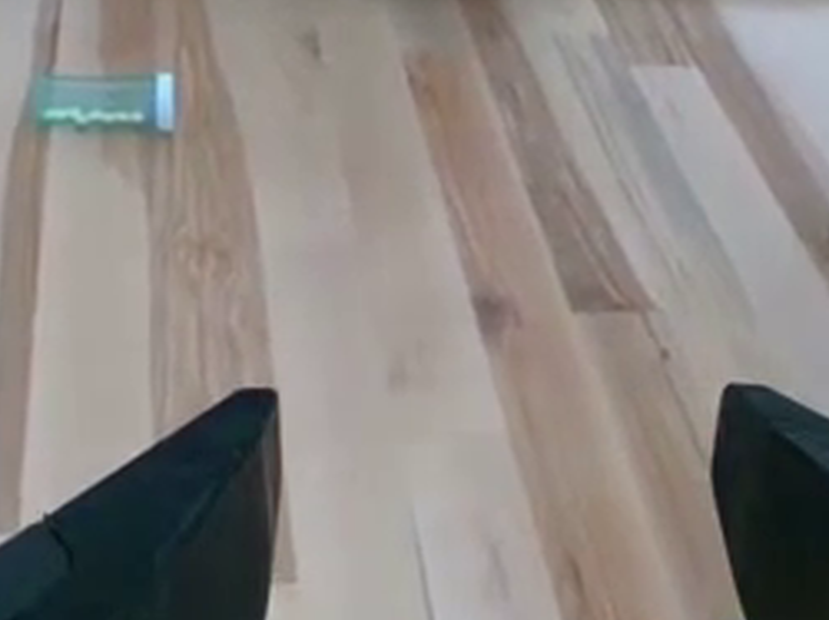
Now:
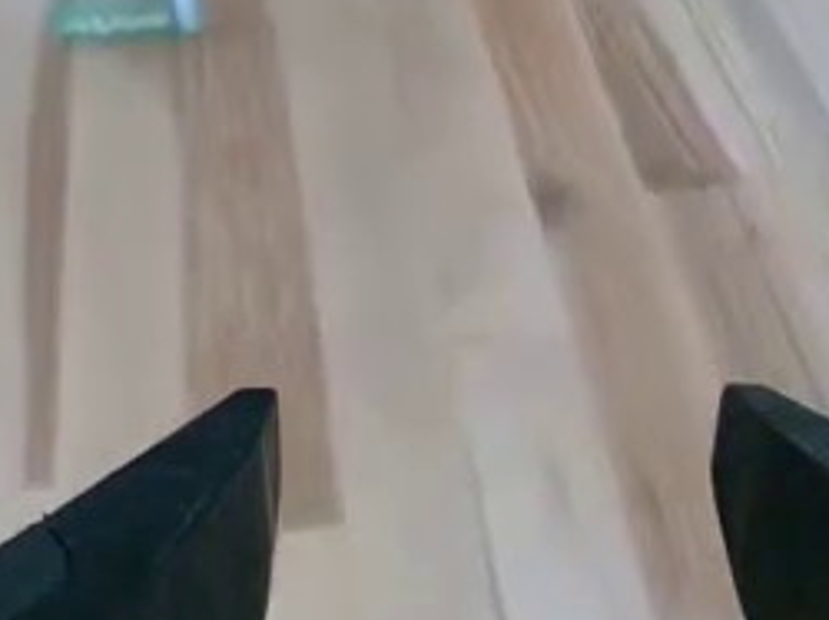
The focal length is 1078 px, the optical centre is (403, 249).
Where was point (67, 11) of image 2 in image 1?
[47, 99]
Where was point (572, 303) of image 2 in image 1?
[508, 403]
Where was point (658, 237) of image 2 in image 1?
[584, 352]
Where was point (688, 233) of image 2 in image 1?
[609, 351]
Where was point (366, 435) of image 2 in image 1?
[320, 508]
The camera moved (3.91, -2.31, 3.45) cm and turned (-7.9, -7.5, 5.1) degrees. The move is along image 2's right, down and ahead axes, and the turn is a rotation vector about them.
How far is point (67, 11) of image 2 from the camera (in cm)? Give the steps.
In image 1: (47, 99)
Lens distortion: small
Without the rotation = (47, 99) rotated by (7.9, 7.5, -5.1) degrees = (172, -22)
Disparity in x = 172 - 67 = 105 px
Pixels from centre = 172 - 403 = -231 px
Depth = (focal length × move right - pixels from centre × move ahead) / disparity = (1078 × 3.91 - (-231) × 3.45) / 105 = (4214.98 - (-796.95)) / 105 = 5011.93 / 105 = 47.7 cm
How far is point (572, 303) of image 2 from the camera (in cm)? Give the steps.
In image 1: (508, 403)
Lens distortion: small
Without the rotation = (508, 403) rotated by (7.9, 7.5, -5.1) degrees = (658, 239)
Disparity in x = 658 - 572 = 86 px
Pixels from centre = 658 - 403 = 255 px
Depth = (focal length × move right - pixels from centre × move ahead) / disparity = (1078 × 3.91 - 255 × 3.45) / 86 = (4214.98 - 879.75) / 86 = 3335.23 / 86 = 38.8 cm
